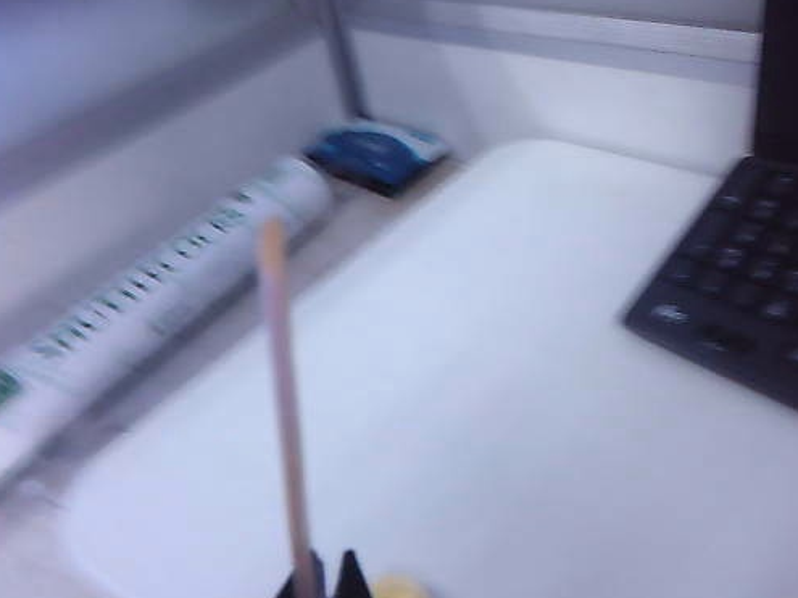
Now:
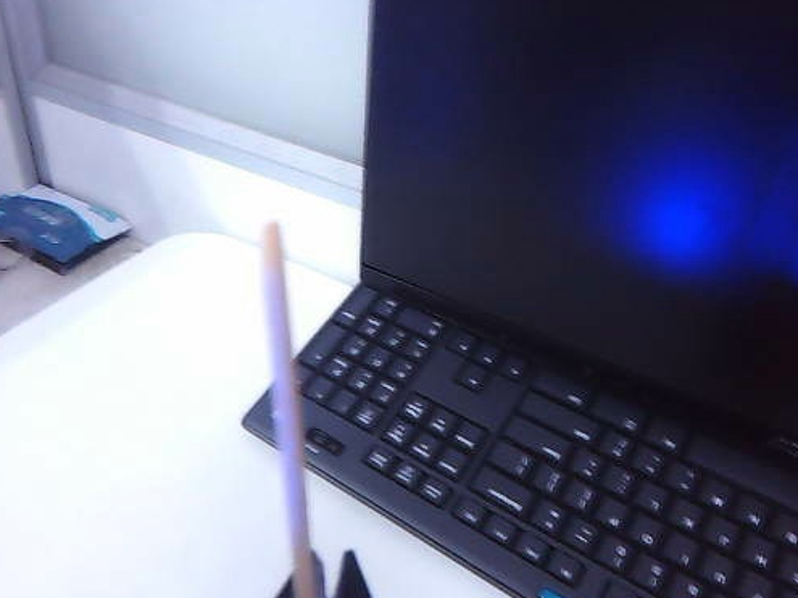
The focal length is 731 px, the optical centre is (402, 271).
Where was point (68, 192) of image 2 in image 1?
[387, 121]
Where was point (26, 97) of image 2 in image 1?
[344, 31]
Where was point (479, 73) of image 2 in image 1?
out of view
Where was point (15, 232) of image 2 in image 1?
[349, 164]
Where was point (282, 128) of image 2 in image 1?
[618, 6]
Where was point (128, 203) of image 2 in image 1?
[444, 123]
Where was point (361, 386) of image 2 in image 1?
[767, 275]
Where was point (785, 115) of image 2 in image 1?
out of view
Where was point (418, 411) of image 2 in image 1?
out of view
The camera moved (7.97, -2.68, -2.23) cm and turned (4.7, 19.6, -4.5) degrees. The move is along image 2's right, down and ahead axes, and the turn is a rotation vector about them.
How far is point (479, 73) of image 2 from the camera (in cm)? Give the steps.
In image 1: out of view, so can't triangulate
Depth ≈ 38.7 cm
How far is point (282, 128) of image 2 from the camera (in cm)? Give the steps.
In image 1: (618, 6)
Lens distortion: small
With the camera's turn undone = (618, 6) rotated by (-4.7, -19.6, 4.5) degrees = (376, 89)
Disparity in x = 376 - 282 = 94 px
Pixels from centre = 376 - 402 = -26 px
Depth = (focal length × move right - pixels from centre × move ahead) / disparity = (731 × 7.97 - (-26) × (-2.23)) / 94 = (5826.07 - 57.98) / 94 = 5768.09 / 94 = 61.4 cm
